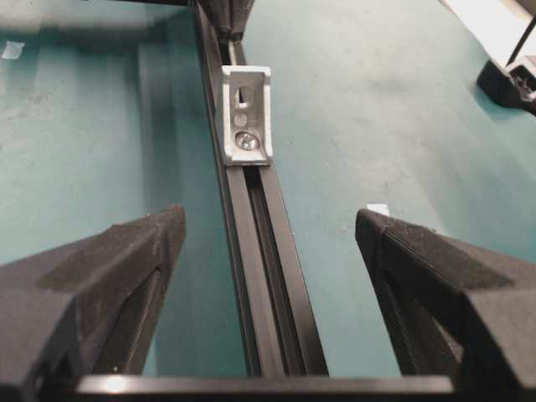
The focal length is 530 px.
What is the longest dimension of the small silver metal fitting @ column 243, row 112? about 3.7 centimeters
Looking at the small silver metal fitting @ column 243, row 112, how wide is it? about 2.1 centimeters
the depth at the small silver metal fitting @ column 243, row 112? about 21.3 centimeters
